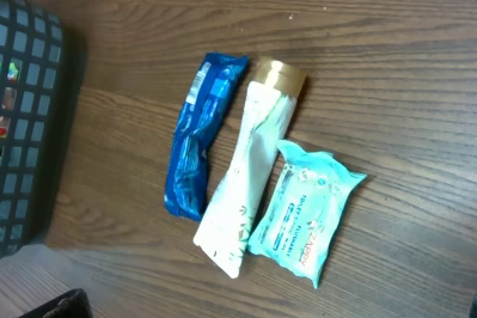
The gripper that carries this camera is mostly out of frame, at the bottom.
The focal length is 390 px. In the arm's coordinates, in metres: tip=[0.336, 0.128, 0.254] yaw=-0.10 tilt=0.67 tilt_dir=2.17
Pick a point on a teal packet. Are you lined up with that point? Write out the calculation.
Teal packet: pixel (298, 225)
Spot straight below the gripper: (420, 229)
Offset right in the image ≈ -0.100 m
Offset up in the image ≈ 0.002 m
Image right, in the arm's axes = (cos(yaw), sin(yaw)) = (cos(-0.10), sin(-0.10)) = (0.995, -0.100)
Image up, in the arm's axes = (-sin(yaw), cos(yaw)) = (0.100, 0.995)
Move = offset right × image right + offset up × image up = -0.100 × (0.995, -0.100) + 0.002 × (0.100, 0.995) = (-0.099, 0.012) m
Goal = tip + move = (0.336, 0.128) + (-0.099, 0.012) = (0.237, 0.140) m
Distance to move = √((-0.099)² + 0.012²) = 0.100 m
Lined up (within 0.02 m)? 0.100 ≥ 0.02, so no
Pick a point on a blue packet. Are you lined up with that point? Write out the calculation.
Blue packet: pixel (215, 81)
Spot straight below the gripper: (420, 229)
Offset right in the image ≈ -0.200 m
Offset up in the image ≈ 0.148 m
Image right, in the arm's axes = (cos(yaw), sin(yaw)) = (cos(-0.10), sin(-0.10)) = (0.995, -0.100)
Image up, in the arm's axes = (-sin(yaw), cos(yaw)) = (0.100, 0.995)
Move = offset right × image right + offset up × image up = -0.200 × (0.995, -0.100) + 0.148 × (0.100, 0.995) = (-0.184, 0.167) m
Goal = tip + move = (0.336, 0.128) + (-0.184, 0.167) = (0.152, 0.295) m
Distance to move = √((-0.184)² + 0.167²) = 0.248 m
Lined up (within 0.02 m)? 0.248 ≥ 0.02, so no
